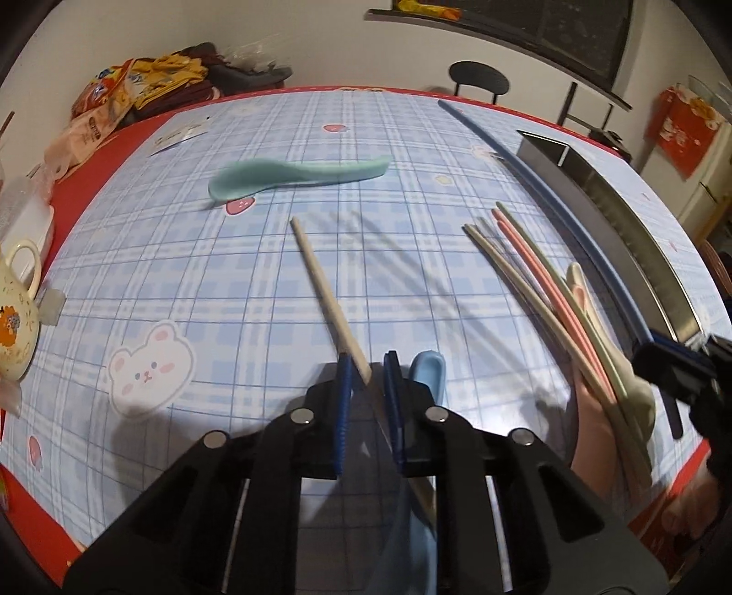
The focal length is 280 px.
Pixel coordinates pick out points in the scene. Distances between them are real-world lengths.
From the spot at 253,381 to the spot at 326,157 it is 8 inches.
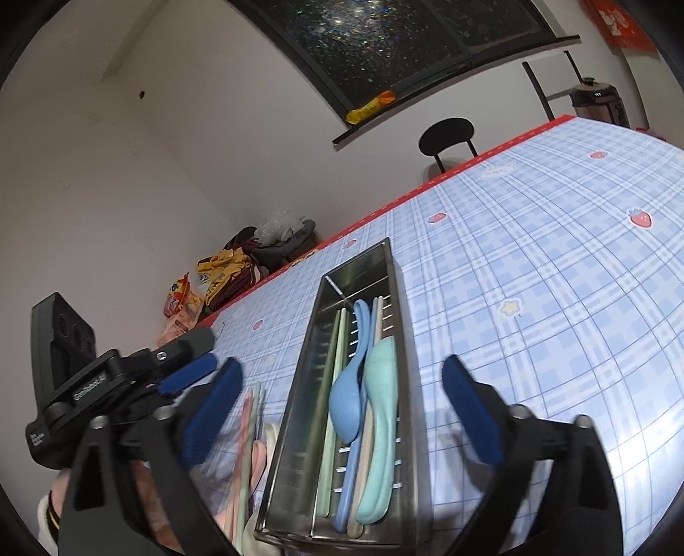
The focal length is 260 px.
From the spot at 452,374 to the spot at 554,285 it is 5 inches.
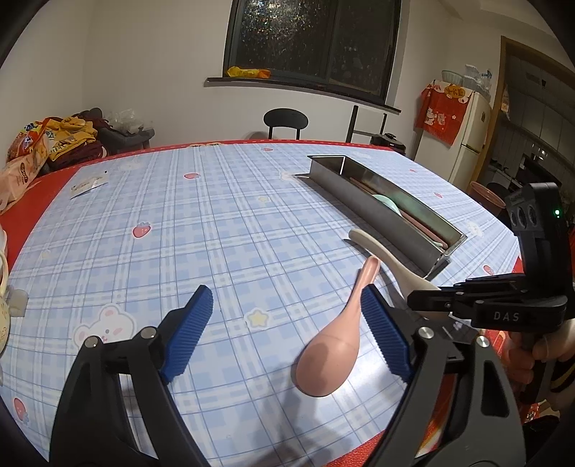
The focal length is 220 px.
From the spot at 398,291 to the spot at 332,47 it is 67 inches.
